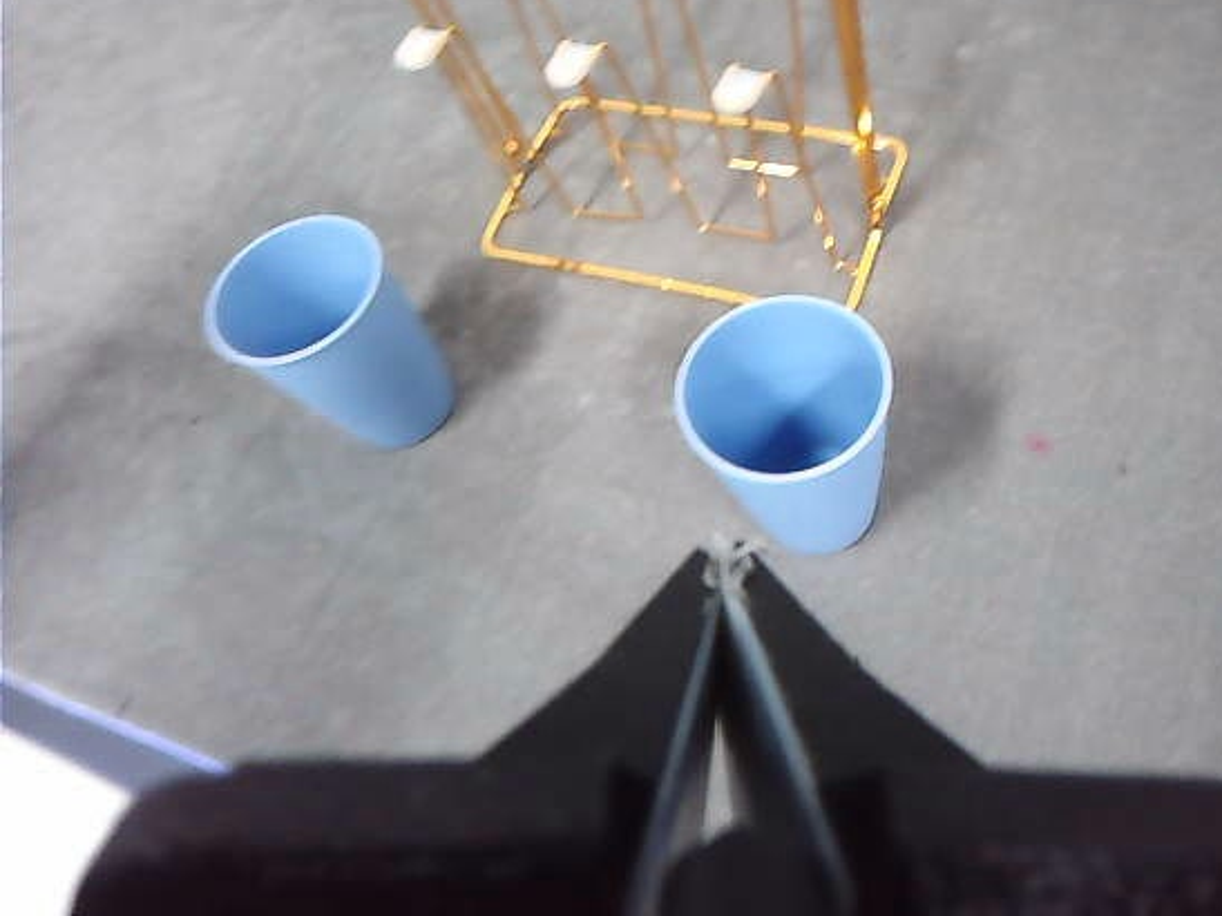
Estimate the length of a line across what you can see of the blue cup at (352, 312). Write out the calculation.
Actual size ≈ 7.6 cm
Endpoints: (300, 400), (384, 260)
Apparent size = √((384 - 300)² + (400 - 260)²) = 163 px
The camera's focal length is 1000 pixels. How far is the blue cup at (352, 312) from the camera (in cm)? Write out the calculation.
Depth = focal length × actual size / apparent size = 1000 × 7.6 / 163 = 46.6 cm
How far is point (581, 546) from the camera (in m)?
0.483
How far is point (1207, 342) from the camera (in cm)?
47.5
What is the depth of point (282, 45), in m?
0.730
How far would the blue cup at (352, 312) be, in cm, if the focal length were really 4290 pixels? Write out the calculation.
Depth = focal length × actual size / apparent size = 4290 × 7.6 / 163 = 200.0 cm
